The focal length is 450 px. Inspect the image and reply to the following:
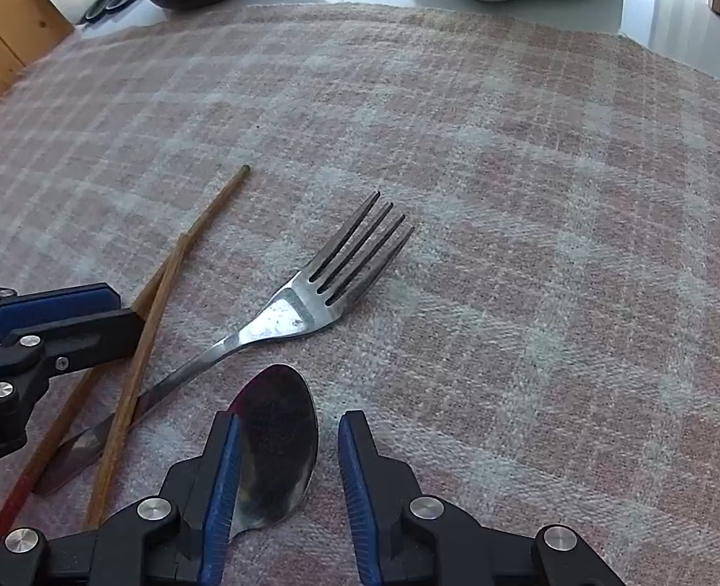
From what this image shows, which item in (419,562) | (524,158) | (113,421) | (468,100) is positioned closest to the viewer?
(419,562)

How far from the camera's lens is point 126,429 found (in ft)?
0.45

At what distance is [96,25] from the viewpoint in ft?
1.28

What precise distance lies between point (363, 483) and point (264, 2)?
33.5cm

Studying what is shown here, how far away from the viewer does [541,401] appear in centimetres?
11.9

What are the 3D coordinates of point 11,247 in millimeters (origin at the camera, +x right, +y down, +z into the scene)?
(-210, -31, 210)

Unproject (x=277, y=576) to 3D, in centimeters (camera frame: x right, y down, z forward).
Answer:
(-2.1, 8.2, 10.8)

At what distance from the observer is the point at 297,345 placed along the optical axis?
143 mm

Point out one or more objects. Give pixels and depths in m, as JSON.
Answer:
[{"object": "steel spoon", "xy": [278, 444], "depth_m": 0.120}, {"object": "steel fork", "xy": [299, 310], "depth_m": 0.147}]

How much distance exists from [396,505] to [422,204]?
0.11 meters

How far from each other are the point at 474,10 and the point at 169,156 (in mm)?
194

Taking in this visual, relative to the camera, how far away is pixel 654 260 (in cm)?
13.0

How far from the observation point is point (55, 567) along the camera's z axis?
0.05 meters

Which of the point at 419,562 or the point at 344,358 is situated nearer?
the point at 419,562

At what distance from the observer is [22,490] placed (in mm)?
129

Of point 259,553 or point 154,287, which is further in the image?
point 154,287

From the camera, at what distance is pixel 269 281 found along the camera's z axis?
15.7 centimetres

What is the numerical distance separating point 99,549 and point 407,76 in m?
0.21
